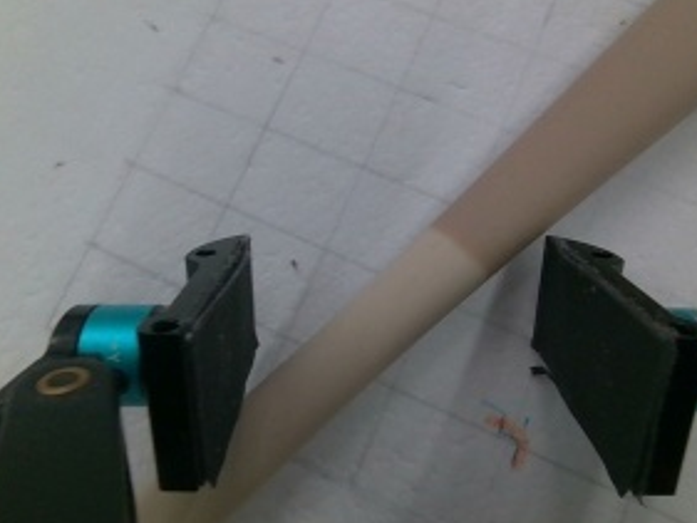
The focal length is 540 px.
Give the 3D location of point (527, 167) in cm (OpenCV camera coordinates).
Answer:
(3.4, -1.8, 10.1)

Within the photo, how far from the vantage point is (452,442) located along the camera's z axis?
0.105 meters

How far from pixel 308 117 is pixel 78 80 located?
5.5 centimetres

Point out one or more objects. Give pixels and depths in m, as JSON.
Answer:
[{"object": "wooden handle", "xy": [564, 140], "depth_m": 0.101}]

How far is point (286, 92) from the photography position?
12.0cm

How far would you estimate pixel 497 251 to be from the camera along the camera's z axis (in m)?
0.097

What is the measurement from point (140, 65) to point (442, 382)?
98 millimetres

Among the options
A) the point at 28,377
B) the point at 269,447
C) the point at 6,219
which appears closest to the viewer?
the point at 28,377

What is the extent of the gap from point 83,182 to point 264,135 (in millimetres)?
42

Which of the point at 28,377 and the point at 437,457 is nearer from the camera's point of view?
the point at 28,377

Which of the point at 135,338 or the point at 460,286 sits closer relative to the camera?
the point at 135,338

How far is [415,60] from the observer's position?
4.70 inches

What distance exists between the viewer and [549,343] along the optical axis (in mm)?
92

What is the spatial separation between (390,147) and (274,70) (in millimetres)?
32

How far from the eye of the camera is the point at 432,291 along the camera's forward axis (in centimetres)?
10.1

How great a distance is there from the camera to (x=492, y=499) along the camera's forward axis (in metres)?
0.103

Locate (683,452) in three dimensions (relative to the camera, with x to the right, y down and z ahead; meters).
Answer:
(0.041, 0.024, 0.067)

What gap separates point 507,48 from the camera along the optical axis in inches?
4.67
